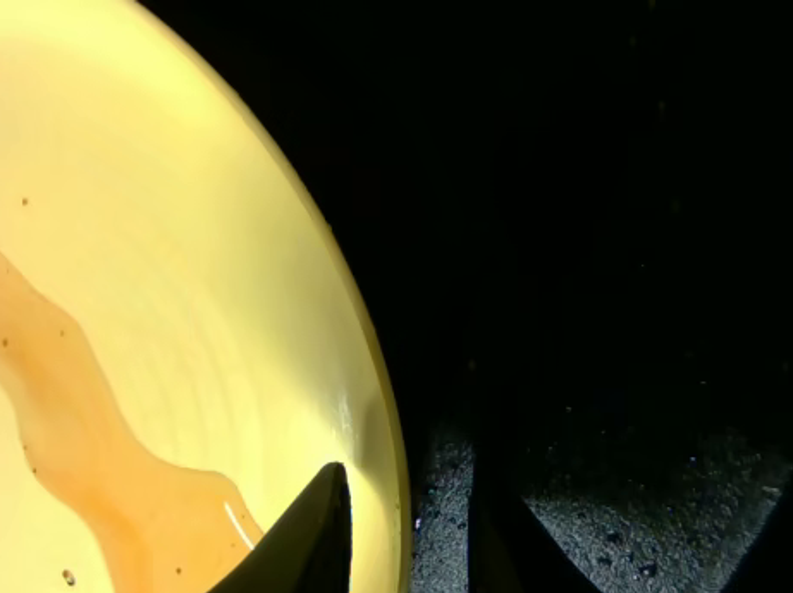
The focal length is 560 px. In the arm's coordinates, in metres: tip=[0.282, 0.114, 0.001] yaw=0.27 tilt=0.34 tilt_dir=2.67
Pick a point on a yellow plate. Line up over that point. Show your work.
Yellow plate: at (135, 195)
Going straight down, the gripper lands at: (406, 502)
Gap right in the image ≈ -0.055 m
Gap up in the image ≈ 0.053 m
Image right, in the arm's axes = (cos(yaw), sin(yaw)) = (cos(0.27), sin(0.27)) = (0.964, 0.267)
Image up, in the arm's axes = (-sin(yaw), cos(yaw)) = (-0.267, 0.964)
Move = gap right · image right + gap up · image up = -0.055 · (0.964, 0.267) + 0.053 · (-0.267, 0.964) = (-0.067, 0.036) m
New position = tip + move = (0.282, 0.114) + (-0.067, 0.036) = (0.215, 0.150) m
Distance to move = √((-0.067)² + 0.036²) = 0.076 m
Already lined up (within 0.02 m)? 0.076 ≥ 0.02, so no
